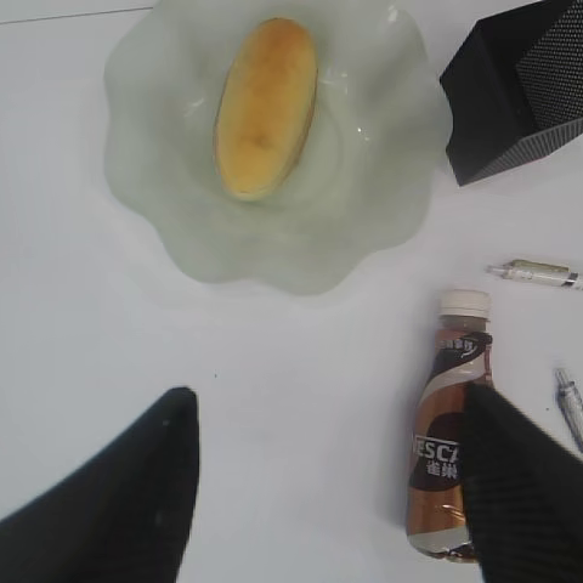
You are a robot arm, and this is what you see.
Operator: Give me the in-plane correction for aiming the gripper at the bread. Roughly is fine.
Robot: Left: 3 centimetres and up: 4 centimetres
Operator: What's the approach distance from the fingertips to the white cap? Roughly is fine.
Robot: About 25 centimetres
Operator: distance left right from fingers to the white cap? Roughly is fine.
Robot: Right: 9 centimetres
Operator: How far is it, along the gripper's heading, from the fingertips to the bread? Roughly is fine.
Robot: About 27 centimetres
